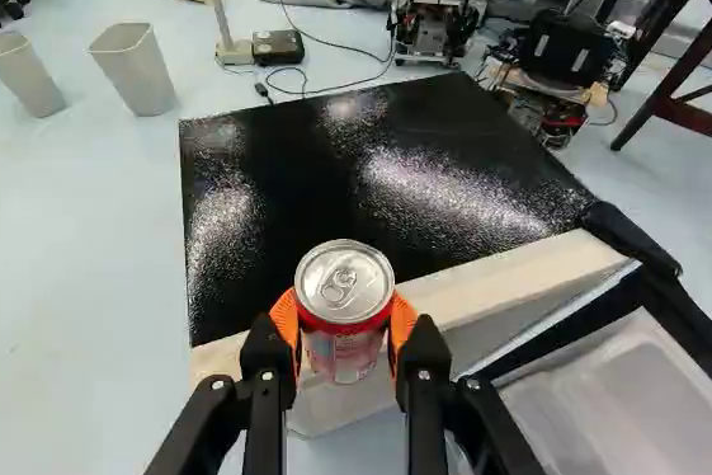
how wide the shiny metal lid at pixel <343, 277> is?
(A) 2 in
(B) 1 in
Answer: A
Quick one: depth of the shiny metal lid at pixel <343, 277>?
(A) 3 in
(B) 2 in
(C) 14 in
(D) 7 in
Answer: D
